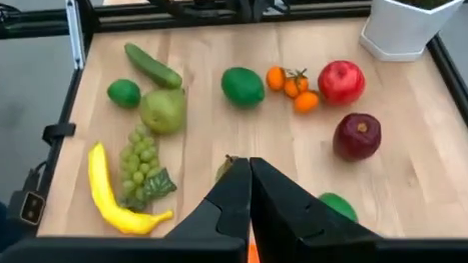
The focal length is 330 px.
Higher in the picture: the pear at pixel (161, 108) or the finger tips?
the pear at pixel (161, 108)
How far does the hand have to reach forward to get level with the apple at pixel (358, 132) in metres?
0.34 meters
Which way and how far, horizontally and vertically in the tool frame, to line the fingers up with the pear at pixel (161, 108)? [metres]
0.10 meters to the left / 0.13 meters down
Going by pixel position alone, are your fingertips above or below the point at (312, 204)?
above
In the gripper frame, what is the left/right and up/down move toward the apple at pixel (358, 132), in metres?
0.20 meters to the right / 0.14 meters down
